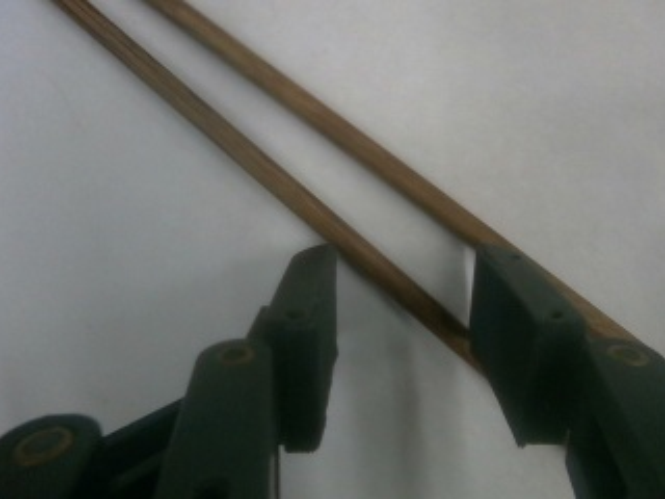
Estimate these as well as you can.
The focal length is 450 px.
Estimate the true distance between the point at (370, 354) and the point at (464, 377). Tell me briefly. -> Roughly 2.6 cm in a straight line.
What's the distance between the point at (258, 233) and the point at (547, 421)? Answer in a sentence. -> I'd say 7.3 cm.
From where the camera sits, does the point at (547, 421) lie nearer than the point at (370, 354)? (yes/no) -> Yes.
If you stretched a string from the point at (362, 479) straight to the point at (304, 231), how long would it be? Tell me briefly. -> About 6.7 cm apart.
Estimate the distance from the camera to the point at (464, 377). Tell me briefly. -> About 11.7 cm.
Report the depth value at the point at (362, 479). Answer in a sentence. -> I'd say 11.9 cm.
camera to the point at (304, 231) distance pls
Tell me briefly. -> About 11.1 cm.
